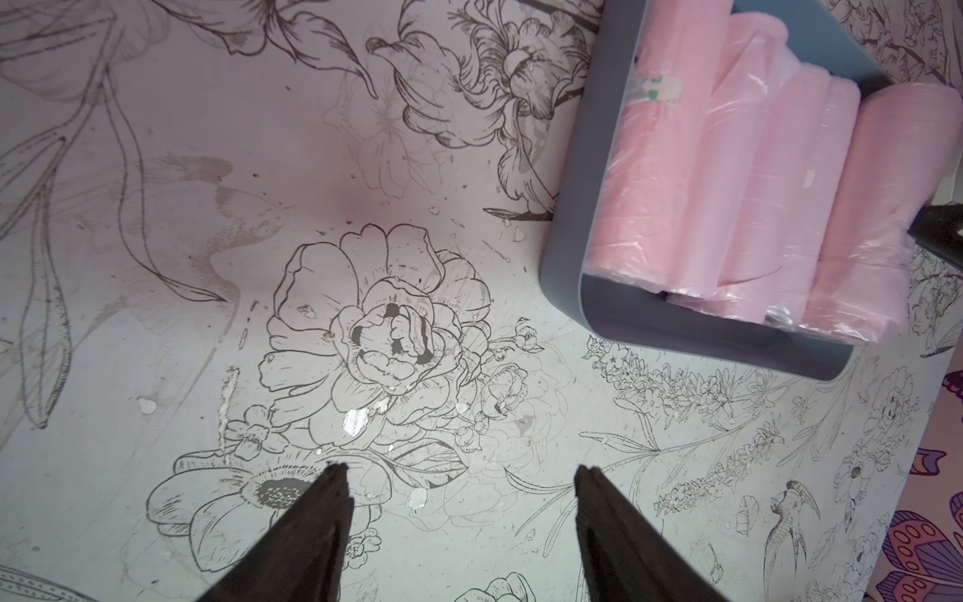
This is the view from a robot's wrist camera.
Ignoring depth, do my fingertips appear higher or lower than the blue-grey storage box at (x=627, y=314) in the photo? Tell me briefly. In the photo, the fingertips appear lower than the blue-grey storage box at (x=627, y=314).
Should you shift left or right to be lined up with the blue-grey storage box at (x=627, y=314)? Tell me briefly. Confirmed: right.
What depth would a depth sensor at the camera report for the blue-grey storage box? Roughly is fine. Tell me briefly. Looks like 213 mm.
